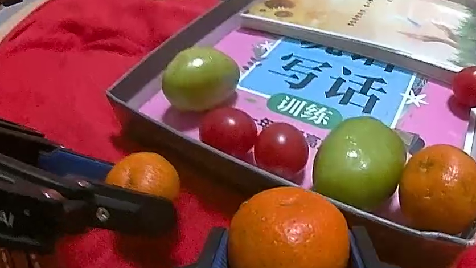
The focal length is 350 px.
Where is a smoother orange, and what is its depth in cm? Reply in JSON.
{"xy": [288, 247], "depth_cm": 9.8}
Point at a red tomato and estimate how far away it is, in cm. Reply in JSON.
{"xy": [225, 129], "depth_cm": 18.2}
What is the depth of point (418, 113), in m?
0.23
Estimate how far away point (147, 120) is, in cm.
18.5
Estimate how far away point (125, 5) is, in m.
0.35
